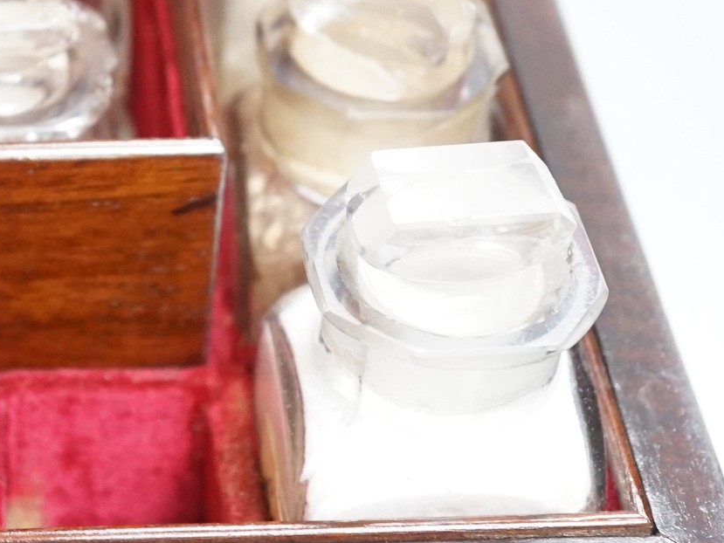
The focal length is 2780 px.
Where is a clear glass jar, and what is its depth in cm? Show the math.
Position in the image: (431, 346)
Edge pixels: (368, 518), (510, 141)
Apparent size = √((510 − 368)² + (518 − 141)²) = 403 px
Physical size ≈ 6.0 cm
Depth = focal length × physical size / apparent size = 2780 × 6.0 / 403 = 41.4 cm
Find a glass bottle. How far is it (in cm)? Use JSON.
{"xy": [355, 86], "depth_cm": 46.4}
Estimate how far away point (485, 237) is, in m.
0.409
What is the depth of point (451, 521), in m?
0.399
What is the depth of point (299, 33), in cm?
47.1
